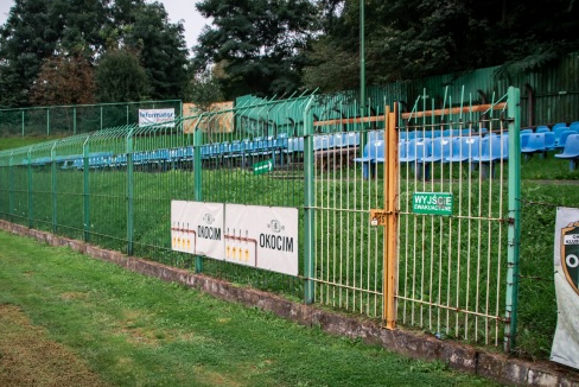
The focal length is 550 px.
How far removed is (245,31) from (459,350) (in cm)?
4410

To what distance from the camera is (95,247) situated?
11749 mm

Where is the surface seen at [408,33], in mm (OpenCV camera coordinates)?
(4942, -6628, 23168)

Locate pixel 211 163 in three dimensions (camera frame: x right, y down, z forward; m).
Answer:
(-1.18, -0.46, 8.32)

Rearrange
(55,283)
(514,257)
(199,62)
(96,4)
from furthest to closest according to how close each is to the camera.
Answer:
1. (96,4)
2. (199,62)
3. (55,283)
4. (514,257)

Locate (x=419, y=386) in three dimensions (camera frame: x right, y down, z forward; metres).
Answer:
(1.08, 1.61, 4.62)

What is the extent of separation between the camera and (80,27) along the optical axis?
55.2 metres

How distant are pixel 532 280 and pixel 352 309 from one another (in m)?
2.01

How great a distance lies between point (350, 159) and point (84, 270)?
624cm

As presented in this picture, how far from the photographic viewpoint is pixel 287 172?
6.95 m

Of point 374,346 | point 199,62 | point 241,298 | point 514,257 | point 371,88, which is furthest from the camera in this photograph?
point 199,62

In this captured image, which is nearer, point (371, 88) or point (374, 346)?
point (374, 346)

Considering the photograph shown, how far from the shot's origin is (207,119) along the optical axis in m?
8.40

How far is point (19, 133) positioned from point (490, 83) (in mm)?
30497

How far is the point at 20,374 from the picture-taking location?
4958 mm

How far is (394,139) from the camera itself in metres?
5.63

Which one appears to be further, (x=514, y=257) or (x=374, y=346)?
(x=374, y=346)

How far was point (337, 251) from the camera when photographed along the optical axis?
7.96 meters

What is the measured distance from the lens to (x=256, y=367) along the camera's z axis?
5197mm

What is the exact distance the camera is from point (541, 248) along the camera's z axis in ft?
22.5

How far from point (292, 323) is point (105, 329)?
2246 mm

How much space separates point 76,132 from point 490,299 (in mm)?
33575
